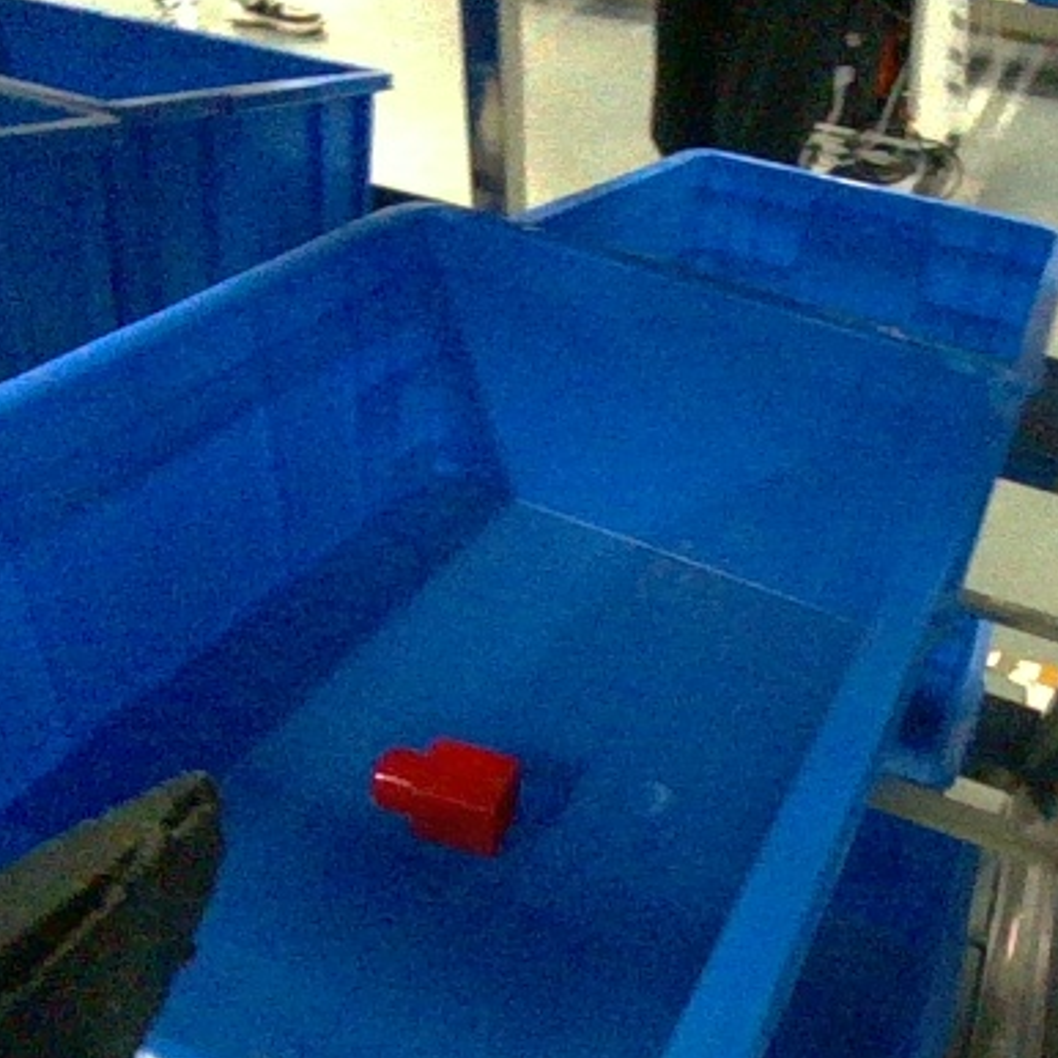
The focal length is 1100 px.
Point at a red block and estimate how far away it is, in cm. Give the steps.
Location: (448, 790)
Opposite edges: (372, 770), (517, 812)
Apparent size = sqrt((517 - 372)**2 + (812 - 770)**2) = 151 px
Actual size ~ 6.2 cm
Distance = focal length * actual size / apparent size = 1100 * 6.2 / 151 = 45.2 cm
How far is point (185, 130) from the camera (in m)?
0.713
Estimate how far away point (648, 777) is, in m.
0.508
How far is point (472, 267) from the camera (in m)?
0.612
